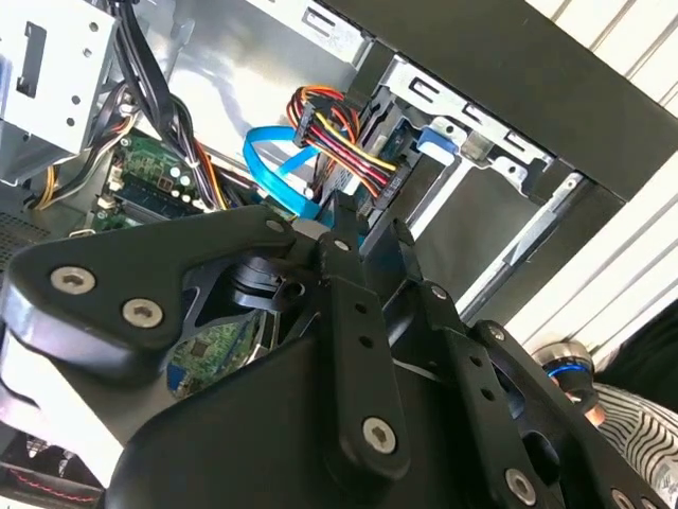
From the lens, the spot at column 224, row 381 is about 7 centimeters away.
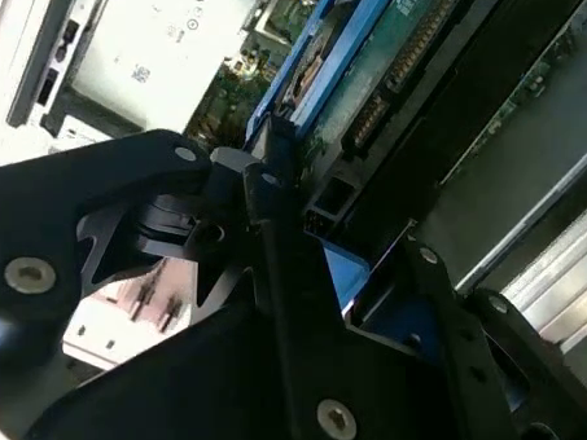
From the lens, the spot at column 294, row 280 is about 9 centimeters away.
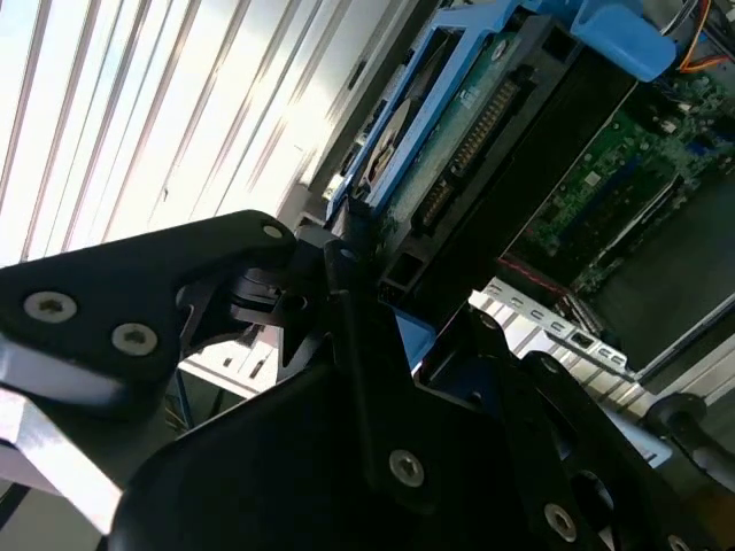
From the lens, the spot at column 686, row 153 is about 46 centimeters away.
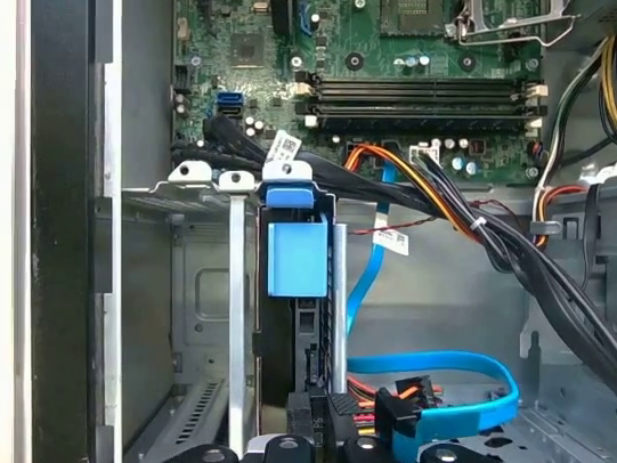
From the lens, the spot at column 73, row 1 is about 14 centimeters away.
